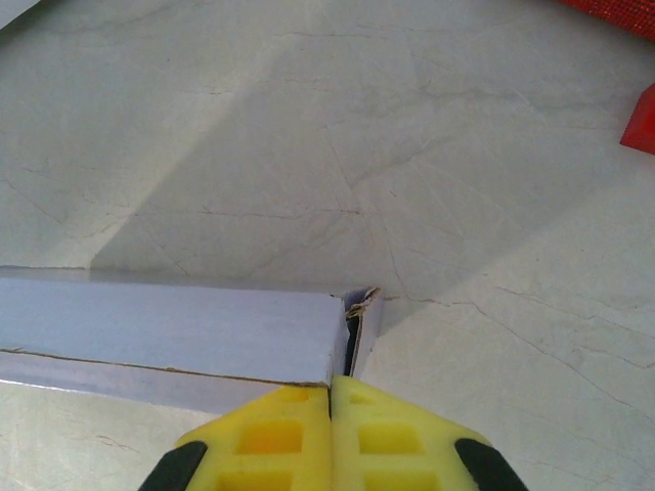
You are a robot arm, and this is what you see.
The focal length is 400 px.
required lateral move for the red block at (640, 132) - Right.
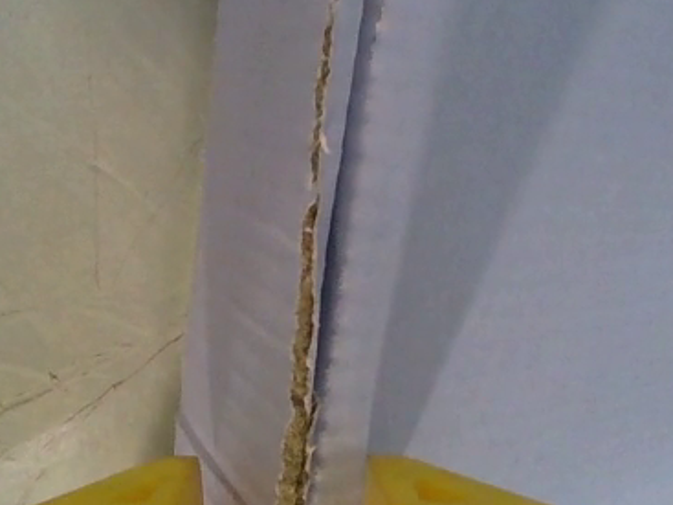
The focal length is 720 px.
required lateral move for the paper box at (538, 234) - Right.
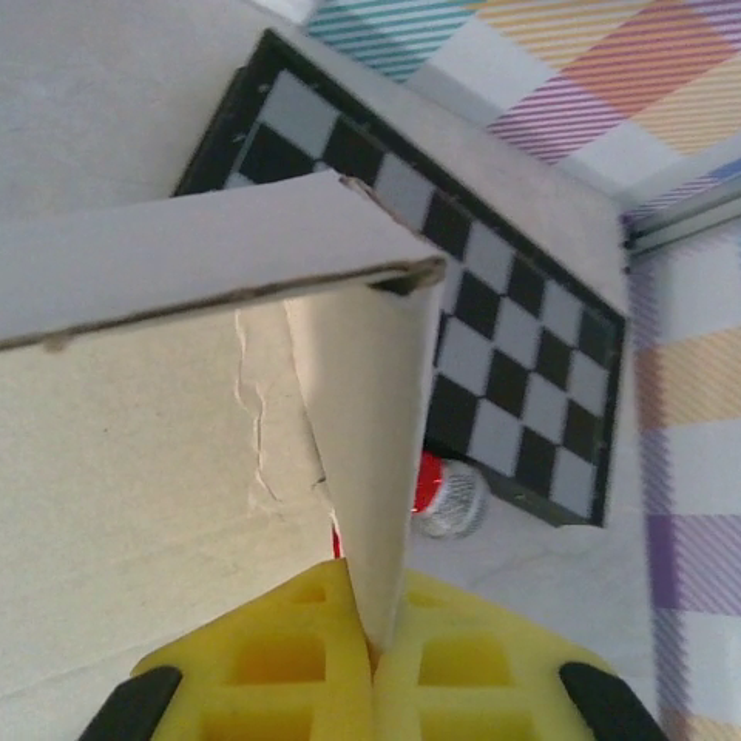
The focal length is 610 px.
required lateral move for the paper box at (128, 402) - Left.
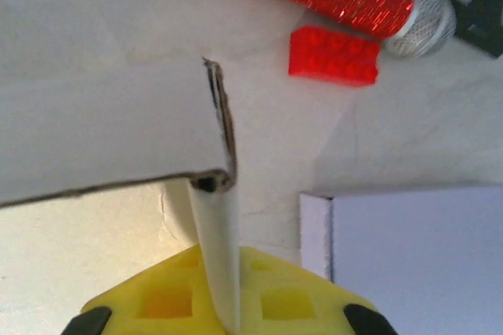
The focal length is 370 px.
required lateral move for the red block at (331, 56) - Right.
